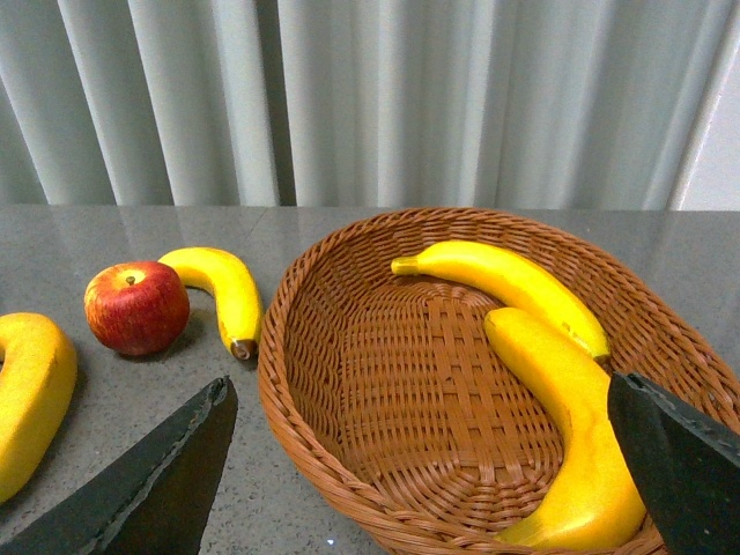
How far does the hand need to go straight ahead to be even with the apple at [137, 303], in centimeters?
~20.0 cm.
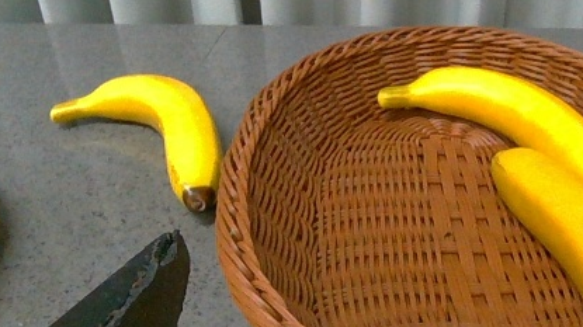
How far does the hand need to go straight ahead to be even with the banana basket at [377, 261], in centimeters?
~14.5 cm.
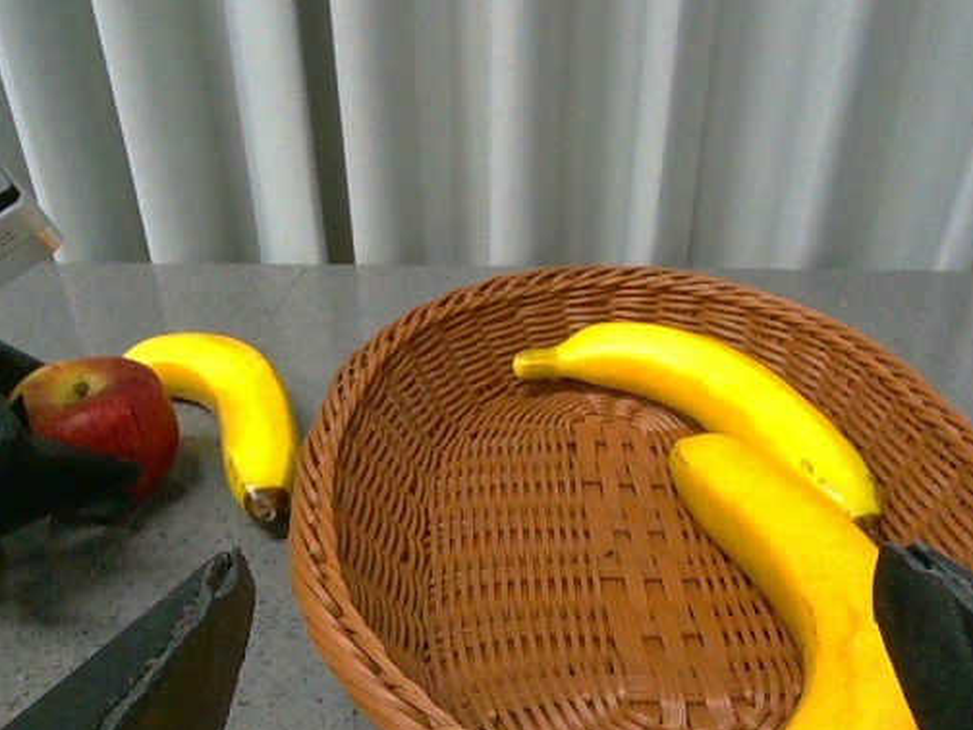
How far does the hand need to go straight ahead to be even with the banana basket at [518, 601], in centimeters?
~13.7 cm.
